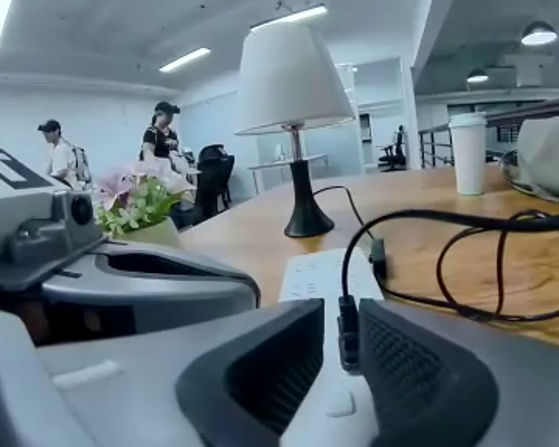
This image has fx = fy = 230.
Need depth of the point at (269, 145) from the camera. approximately 14.1 ft
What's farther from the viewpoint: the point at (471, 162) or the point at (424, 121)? the point at (424, 121)
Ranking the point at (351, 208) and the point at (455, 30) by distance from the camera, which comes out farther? the point at (455, 30)
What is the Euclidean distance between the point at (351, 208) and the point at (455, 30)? approximately 16.2 ft
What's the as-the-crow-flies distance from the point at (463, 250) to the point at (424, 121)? approximately 18.5 ft
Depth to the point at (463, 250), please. approximately 0.8 ft
